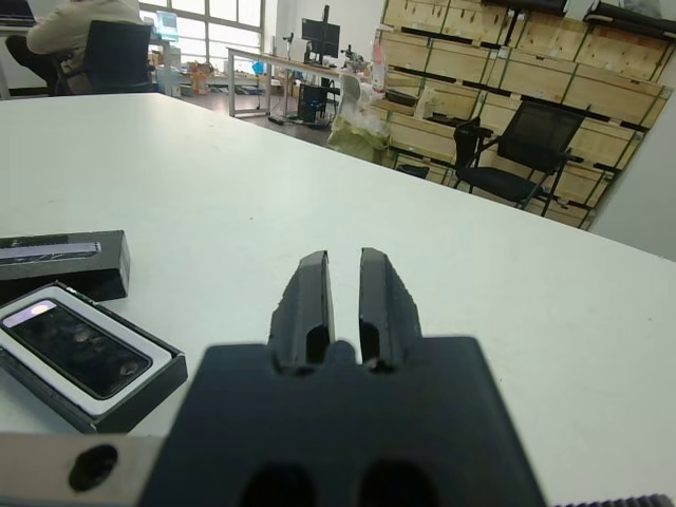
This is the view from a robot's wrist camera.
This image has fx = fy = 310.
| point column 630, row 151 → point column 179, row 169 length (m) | 2.64 |
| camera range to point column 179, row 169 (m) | 0.43 |
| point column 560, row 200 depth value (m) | 2.27 |
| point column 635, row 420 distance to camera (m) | 0.21 |
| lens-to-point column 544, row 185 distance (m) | 2.11 |
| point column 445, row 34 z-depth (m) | 2.50 |
